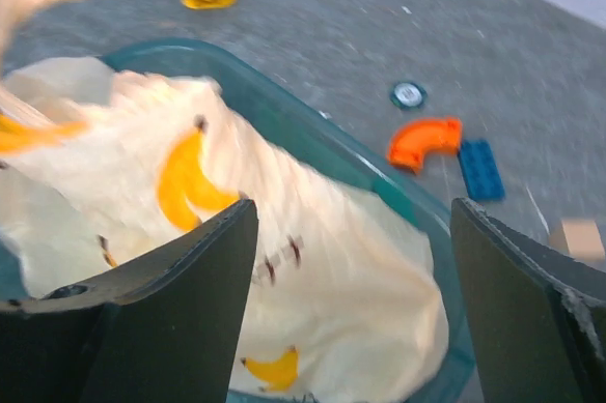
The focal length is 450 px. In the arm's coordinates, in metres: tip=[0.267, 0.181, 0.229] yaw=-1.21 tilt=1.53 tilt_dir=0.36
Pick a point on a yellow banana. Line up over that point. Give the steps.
Yellow banana: at (187, 188)
Spot straight below the gripper: (346, 272)
Gap right in the image ≈ -0.069 m
Gap up in the image ≈ 0.027 m
Image right, in the arm's axes = (cos(yaw), sin(yaw)) = (cos(-1.21), sin(-1.21)) = (0.353, -0.936)
Image up, in the arm's axes = (-sin(yaw), cos(yaw)) = (0.936, 0.353)
Move = gap right × image right + gap up × image up = -0.069 × (0.353, -0.936) + 0.027 × (0.936, 0.353) = (0.001, 0.074) m
Target = tip + move = (0.267, 0.181) + (0.001, 0.074) = (0.268, 0.255) m
Distance to move = √(0.001² + 0.074²) = 0.074 m
Lined up before the move (within 0.02 m)? 0.074 ≥ 0.02, so no
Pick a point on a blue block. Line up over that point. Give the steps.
Blue block: at (480, 174)
Spot straight below the gripper: (346, 272)
Gap right in the image ≈ 0.129 m
Gap up in the image ≈ 0.161 m
Image right, in the arm's axes = (cos(yaw), sin(yaw)) = (cos(-1.21), sin(-1.21)) = (0.353, -0.936)
Image up, in the arm's axes = (-sin(yaw), cos(yaw)) = (0.936, 0.353)
Move = gap right × image right + gap up × image up = 0.129 × (0.353, -0.936) + 0.161 × (0.936, 0.353) = (0.196, -0.064) m
Target = tip + move = (0.267, 0.181) + (0.196, -0.064) = (0.463, 0.117) m
Distance to move = √(0.196² + (-0.064)²) = 0.206 m
Lined up before the move (within 0.02 m)? 0.206 ≥ 0.02, so no
